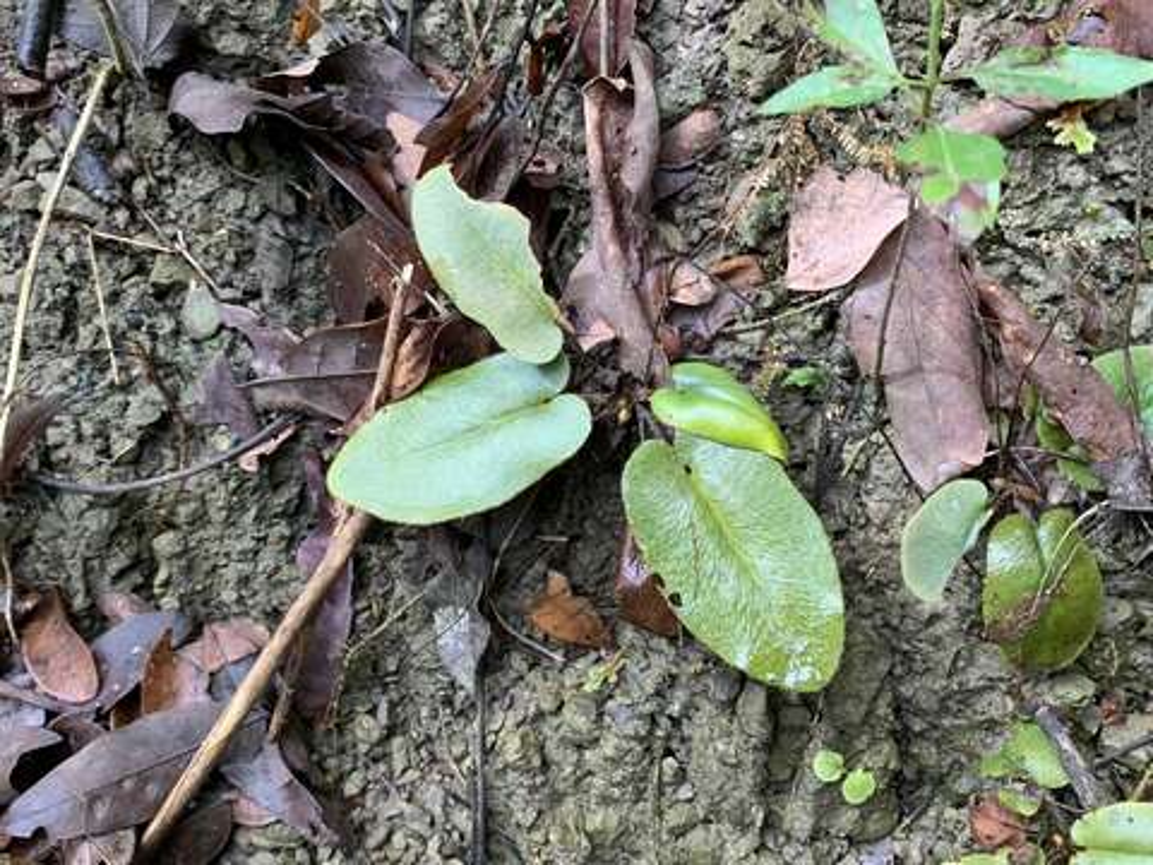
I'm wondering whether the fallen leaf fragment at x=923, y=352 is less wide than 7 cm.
yes
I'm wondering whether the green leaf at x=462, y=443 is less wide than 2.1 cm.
no
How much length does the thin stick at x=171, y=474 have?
It's 7.0 cm long.
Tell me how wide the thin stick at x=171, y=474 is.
I'd say 0.3 cm.
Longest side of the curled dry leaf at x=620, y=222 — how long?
Looks like 8.5 cm.
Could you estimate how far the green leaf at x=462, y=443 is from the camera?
41.9 cm from the camera.
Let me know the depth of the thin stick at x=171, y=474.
45.4 cm from the camera.
